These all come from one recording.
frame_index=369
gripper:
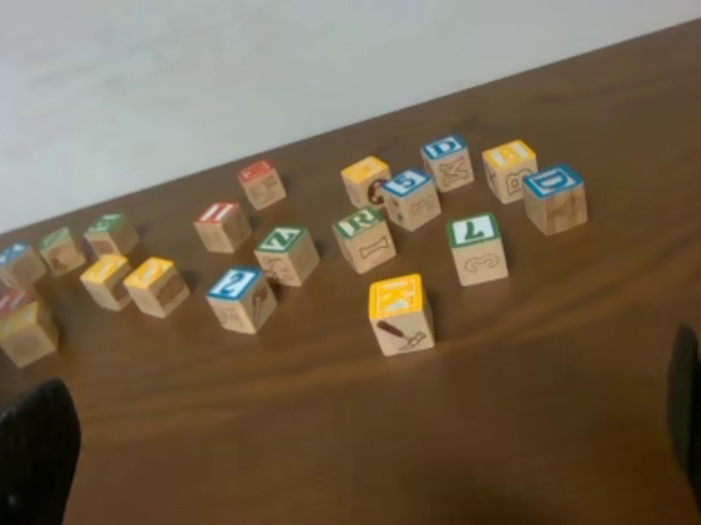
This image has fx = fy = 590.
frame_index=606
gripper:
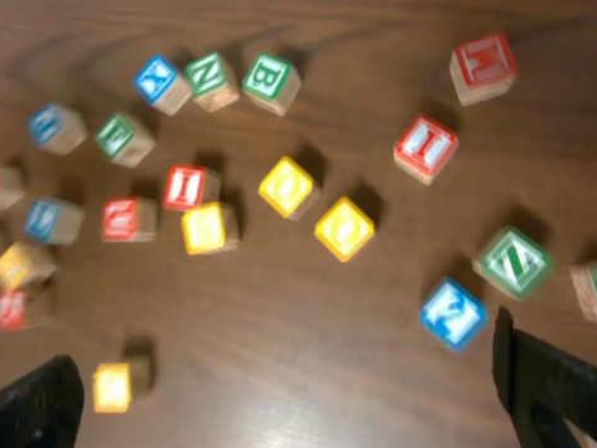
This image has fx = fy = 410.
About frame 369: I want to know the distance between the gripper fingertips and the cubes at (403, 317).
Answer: 9.0 inches
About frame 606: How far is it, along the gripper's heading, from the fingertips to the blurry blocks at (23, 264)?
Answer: 9.2 inches
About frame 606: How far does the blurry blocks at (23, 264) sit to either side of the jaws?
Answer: left: 8.6 inches
